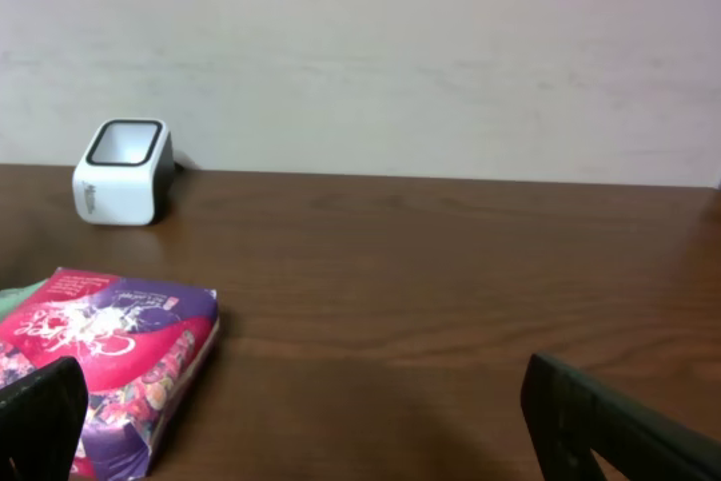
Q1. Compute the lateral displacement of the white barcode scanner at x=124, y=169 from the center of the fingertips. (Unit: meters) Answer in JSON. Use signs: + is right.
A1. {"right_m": -0.184}

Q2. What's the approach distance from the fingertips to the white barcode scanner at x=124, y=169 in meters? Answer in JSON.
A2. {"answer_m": 0.369}

